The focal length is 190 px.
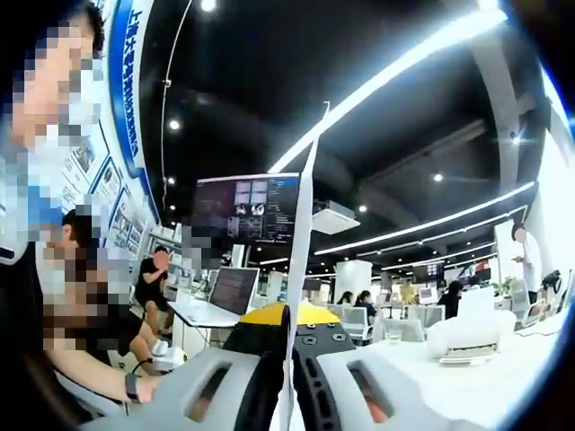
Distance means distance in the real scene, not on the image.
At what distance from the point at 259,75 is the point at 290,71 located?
1.152ft

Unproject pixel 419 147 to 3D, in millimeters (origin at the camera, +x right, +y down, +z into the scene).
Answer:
(1802, -972, 2017)

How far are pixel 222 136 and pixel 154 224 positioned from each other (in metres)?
3.48

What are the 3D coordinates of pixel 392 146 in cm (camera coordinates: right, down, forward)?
(140.4, -96.6, 215.1)

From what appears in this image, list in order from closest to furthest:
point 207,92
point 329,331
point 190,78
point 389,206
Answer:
point 329,331 < point 190,78 < point 207,92 < point 389,206

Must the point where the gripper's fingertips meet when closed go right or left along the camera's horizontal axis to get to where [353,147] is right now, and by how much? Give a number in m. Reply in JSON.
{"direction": "right", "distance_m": 0.873}

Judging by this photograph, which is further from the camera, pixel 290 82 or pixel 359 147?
pixel 359 147

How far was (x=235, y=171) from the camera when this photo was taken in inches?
122.96

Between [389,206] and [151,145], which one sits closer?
[151,145]

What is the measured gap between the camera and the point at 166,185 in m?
3.60

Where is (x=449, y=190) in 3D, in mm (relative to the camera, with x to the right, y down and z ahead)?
(2949, -502, 2495)

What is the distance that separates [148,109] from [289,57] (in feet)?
6.02

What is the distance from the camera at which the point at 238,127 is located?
232.0 centimetres

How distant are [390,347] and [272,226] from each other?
925mm

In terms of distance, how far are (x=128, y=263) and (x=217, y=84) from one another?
3.38 meters

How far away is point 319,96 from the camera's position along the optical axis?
1807mm

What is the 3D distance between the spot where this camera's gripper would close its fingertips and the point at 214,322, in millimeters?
620

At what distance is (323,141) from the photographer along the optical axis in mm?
2344

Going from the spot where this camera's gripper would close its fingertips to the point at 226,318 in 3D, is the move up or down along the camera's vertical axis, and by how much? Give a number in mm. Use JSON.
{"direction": "down", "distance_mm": 347}

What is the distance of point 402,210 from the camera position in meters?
3.36

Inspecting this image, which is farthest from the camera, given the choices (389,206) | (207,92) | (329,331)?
(389,206)

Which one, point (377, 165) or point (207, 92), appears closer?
point (207, 92)

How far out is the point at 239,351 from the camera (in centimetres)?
6.2

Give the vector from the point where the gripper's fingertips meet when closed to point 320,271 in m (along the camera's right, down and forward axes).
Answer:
(0.931, 1.514, 5.231)

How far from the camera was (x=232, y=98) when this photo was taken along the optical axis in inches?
74.92

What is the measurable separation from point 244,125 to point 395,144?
204.1 centimetres

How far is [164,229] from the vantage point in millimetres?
4136
